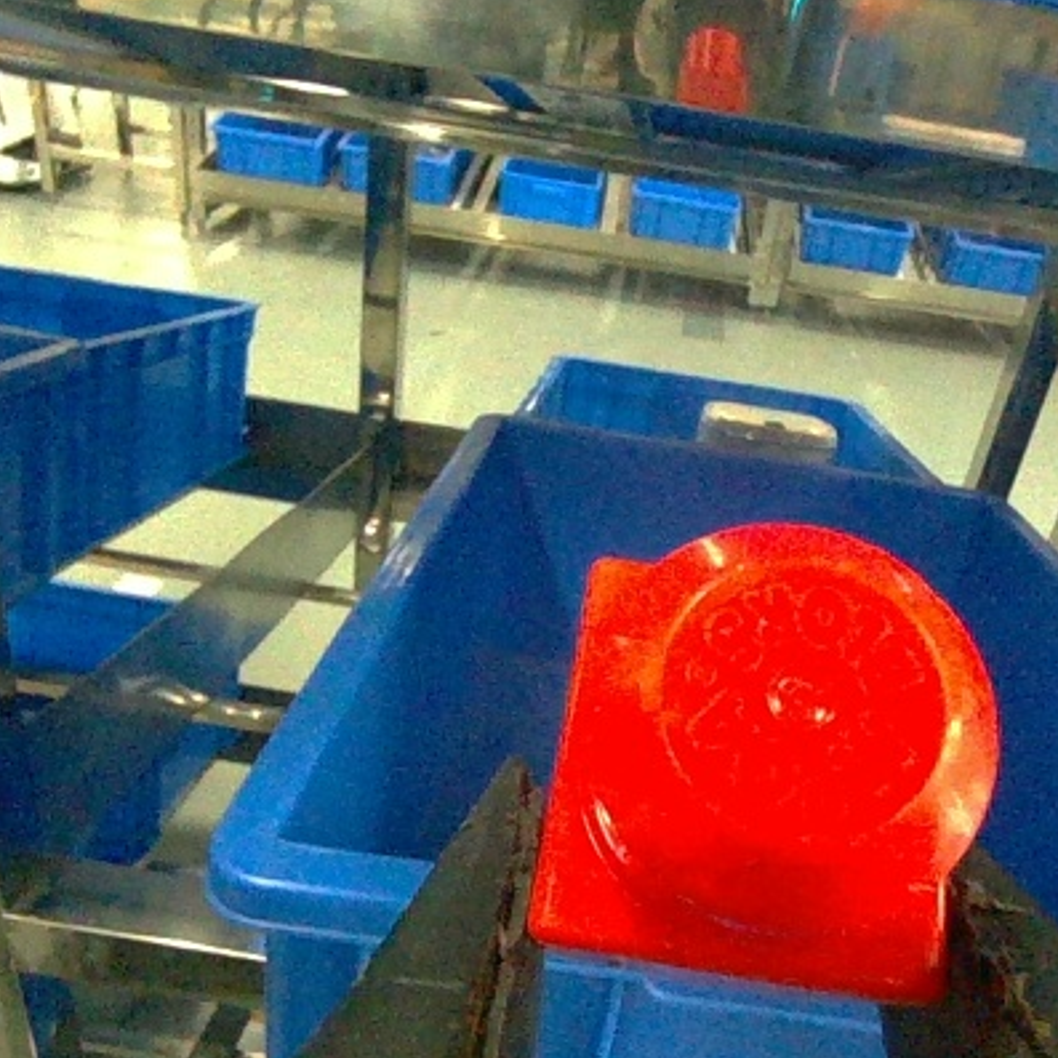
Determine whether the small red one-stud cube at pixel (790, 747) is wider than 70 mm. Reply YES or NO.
NO
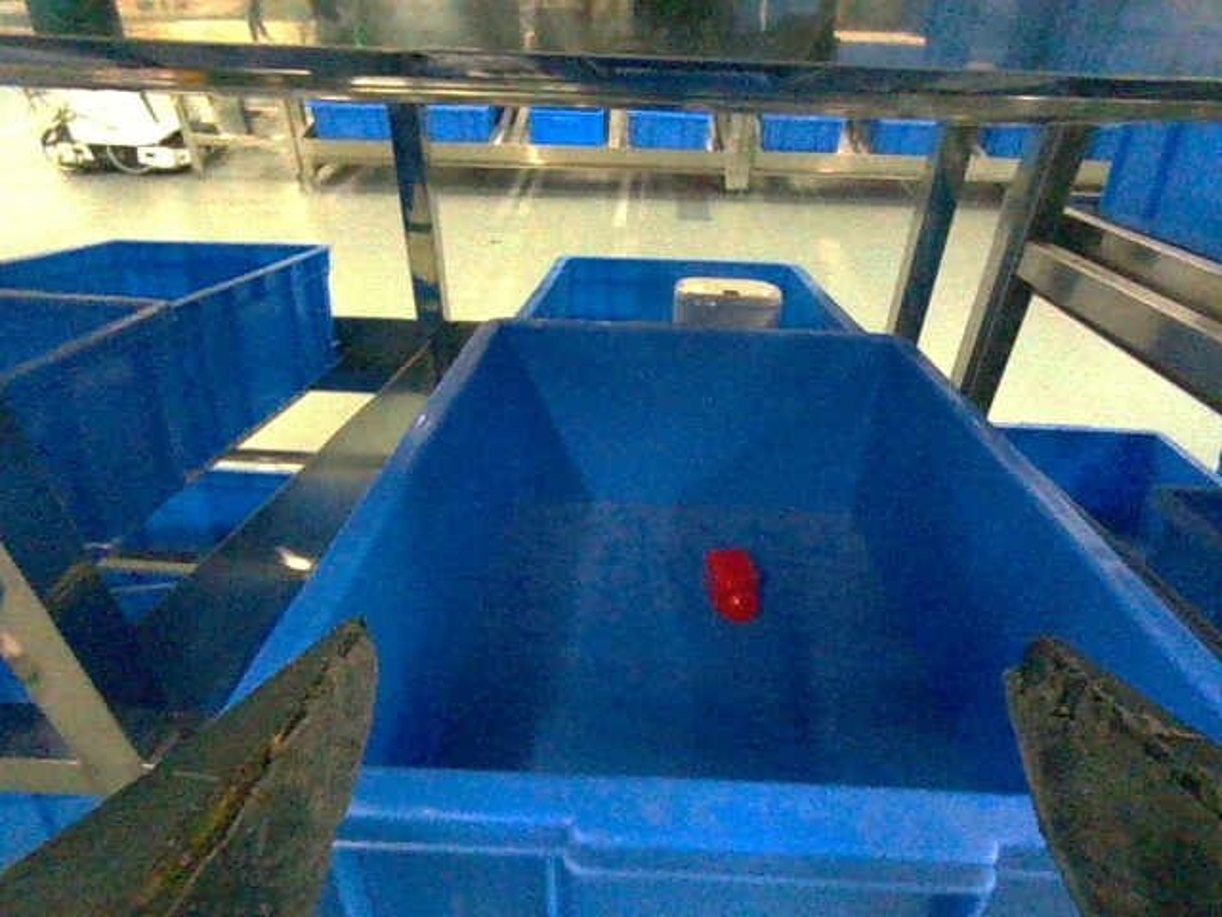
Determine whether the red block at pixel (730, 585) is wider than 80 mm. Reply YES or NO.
NO
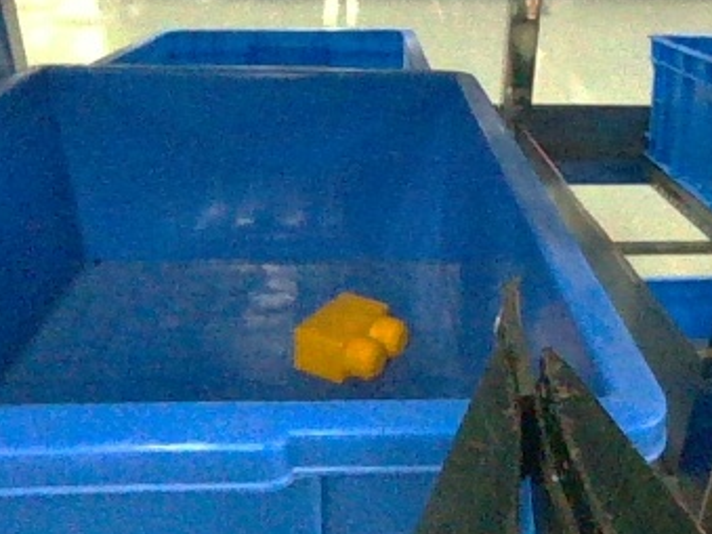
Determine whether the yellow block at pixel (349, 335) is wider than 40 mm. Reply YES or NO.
YES
